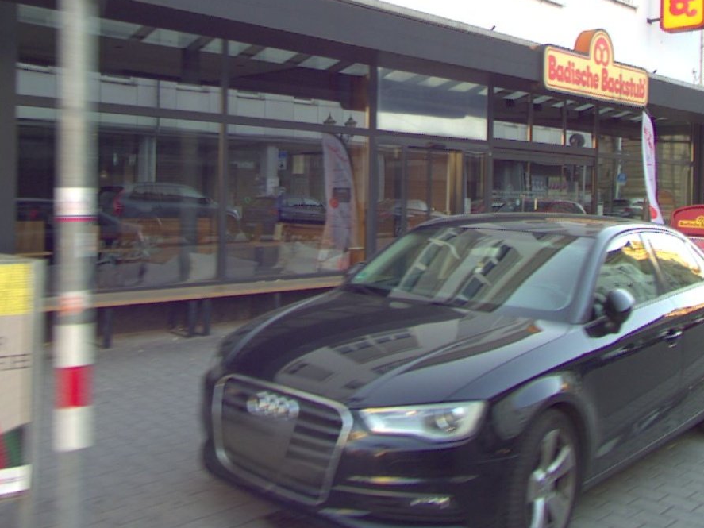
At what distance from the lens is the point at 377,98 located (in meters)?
10.1

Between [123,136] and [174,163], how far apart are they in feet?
4.44

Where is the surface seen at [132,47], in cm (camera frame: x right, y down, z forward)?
(-275, -261, 949)

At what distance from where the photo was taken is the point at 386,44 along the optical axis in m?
7.73

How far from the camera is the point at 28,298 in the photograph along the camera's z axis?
6.66 metres

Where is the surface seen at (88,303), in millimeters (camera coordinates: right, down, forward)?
(-2341, 351, 6803)

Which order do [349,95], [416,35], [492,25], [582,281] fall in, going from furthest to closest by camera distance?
[492,25] > [349,95] > [416,35] > [582,281]

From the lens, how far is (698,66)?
1762cm

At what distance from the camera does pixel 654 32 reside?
15955 mm

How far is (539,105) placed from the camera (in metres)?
15.8

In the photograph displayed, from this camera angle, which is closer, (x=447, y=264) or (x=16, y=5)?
(x=447, y=264)

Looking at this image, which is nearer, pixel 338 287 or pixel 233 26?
pixel 338 287

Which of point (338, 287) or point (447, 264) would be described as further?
point (447, 264)

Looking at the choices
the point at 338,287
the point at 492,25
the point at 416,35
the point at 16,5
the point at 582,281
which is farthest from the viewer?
the point at 492,25

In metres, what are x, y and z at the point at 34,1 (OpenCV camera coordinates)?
(-2.50, -1.98, 5.81)

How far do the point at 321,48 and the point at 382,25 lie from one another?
25.5 inches

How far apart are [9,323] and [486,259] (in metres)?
4.44

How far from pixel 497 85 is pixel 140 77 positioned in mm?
5373

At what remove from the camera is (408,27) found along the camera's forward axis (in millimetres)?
7937

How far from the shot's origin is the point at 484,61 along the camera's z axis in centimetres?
897

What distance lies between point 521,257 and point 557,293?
1.40m

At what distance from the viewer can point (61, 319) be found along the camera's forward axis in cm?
720

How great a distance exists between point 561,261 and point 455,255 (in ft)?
2.33
